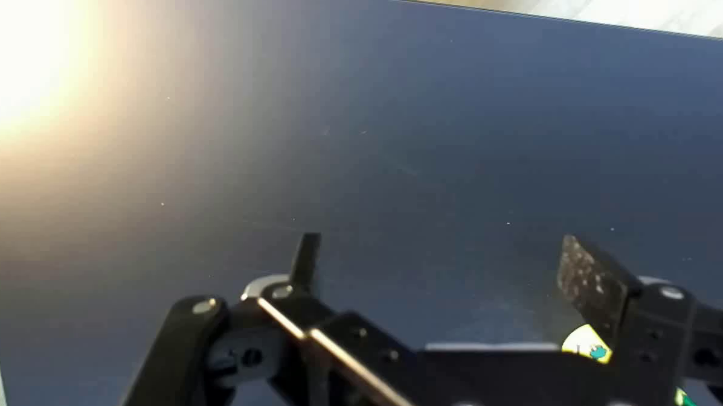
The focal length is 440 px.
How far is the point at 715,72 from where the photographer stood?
0.460 metres

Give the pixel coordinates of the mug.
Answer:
[588, 344]

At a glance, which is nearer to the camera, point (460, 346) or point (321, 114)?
point (321, 114)

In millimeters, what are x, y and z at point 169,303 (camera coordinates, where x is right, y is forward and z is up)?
(-228, 527, -119)

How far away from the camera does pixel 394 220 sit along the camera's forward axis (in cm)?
50.1

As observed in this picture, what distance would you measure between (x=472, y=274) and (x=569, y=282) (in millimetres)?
374

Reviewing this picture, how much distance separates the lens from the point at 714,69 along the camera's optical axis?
46.0 cm

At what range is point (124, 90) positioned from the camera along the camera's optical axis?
17.78 inches

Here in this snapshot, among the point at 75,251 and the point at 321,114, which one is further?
the point at 75,251

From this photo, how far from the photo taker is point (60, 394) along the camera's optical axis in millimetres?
566

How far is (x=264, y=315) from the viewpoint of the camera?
4.36 inches

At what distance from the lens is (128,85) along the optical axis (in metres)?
0.450

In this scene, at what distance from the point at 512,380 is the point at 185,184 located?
45.7 cm

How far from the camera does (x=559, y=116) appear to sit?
18.51 inches

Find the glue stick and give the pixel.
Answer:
[688,403]

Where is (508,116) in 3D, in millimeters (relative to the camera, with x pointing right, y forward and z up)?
(156, 469, 92)

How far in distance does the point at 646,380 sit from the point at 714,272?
58.4cm

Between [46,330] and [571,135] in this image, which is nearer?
[571,135]

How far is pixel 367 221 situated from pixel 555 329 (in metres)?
0.271
